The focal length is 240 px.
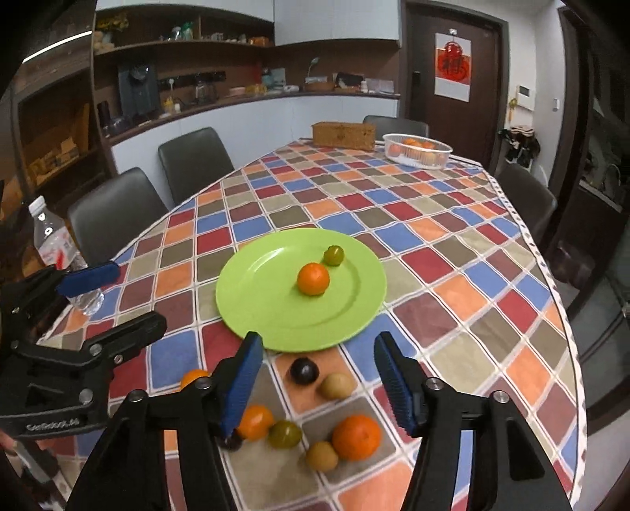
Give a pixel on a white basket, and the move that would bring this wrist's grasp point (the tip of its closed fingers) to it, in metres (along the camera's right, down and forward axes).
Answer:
[417,151], offset (0.325, -0.430, 0.558)

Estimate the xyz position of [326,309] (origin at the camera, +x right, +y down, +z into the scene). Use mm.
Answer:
(9, 46, 287)

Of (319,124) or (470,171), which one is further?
(319,124)

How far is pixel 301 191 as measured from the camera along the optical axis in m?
0.558

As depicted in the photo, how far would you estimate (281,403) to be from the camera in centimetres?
20.6

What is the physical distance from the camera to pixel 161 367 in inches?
8.94

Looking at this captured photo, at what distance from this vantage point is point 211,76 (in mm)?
1266

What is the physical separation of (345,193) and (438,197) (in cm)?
23.9

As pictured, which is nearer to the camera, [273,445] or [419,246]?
[273,445]

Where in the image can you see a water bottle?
[59,252]

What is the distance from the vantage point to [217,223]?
0.465 meters

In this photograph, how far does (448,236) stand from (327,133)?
2.313 feet

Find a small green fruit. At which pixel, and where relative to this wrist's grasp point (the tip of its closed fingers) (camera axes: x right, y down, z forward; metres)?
(334, 254), offset (0.019, -0.058, 0.201)

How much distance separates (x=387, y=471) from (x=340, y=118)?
2101mm

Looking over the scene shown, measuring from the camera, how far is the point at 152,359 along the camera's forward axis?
234 millimetres

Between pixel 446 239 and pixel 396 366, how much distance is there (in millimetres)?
389

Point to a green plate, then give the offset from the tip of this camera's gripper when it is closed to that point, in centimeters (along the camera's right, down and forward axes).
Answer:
(256, 299), offset (-8.1, 0.0, 17.2)

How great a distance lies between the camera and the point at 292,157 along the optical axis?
80.7cm

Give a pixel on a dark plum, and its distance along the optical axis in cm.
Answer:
(304, 370), 21.4 cm

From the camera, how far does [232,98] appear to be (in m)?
1.381

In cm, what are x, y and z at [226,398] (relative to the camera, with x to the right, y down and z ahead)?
(-3.1, 4.3, 6.9)

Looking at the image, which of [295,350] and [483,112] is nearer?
[295,350]
